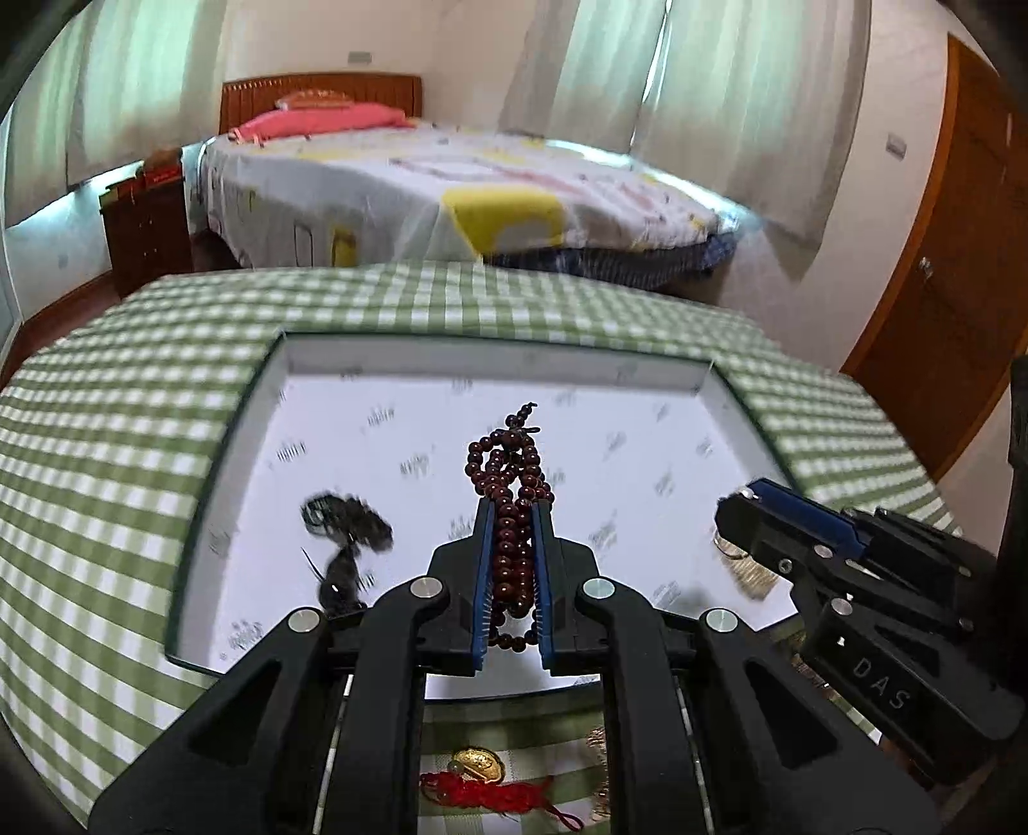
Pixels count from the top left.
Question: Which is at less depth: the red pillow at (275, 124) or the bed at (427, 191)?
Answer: the bed

